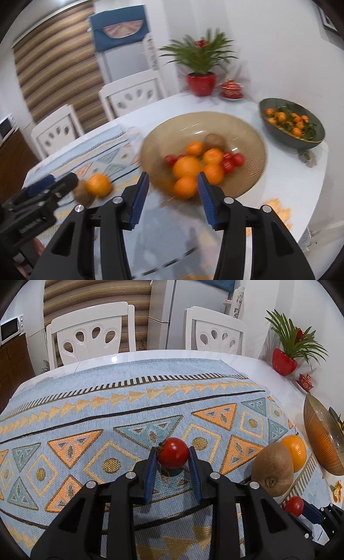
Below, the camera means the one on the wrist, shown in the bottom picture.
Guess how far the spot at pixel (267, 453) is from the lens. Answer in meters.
0.101 metres

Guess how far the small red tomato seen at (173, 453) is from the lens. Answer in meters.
0.107 metres

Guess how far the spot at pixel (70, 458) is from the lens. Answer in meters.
0.110 metres

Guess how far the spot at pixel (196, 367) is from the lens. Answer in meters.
0.296 metres

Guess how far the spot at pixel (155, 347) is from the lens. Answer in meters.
1.045 metres

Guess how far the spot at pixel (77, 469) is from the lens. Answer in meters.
0.106 metres

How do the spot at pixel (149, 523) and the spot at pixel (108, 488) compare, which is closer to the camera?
the spot at pixel (108, 488)

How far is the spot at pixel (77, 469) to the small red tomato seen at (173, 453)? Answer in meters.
0.102 metres

